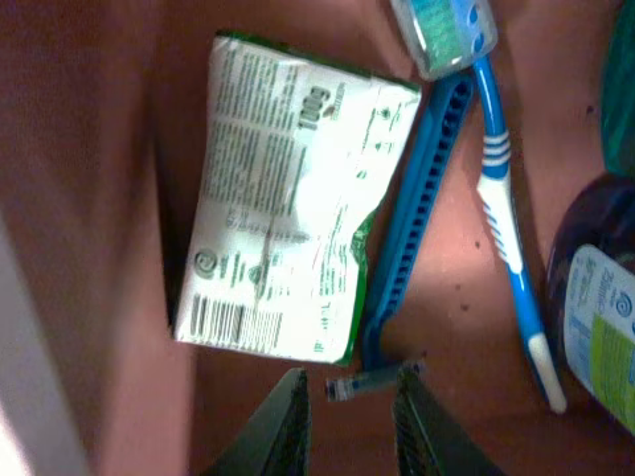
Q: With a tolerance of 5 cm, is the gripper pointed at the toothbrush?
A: nope
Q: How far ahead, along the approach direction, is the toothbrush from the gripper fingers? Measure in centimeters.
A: Still 6 cm.
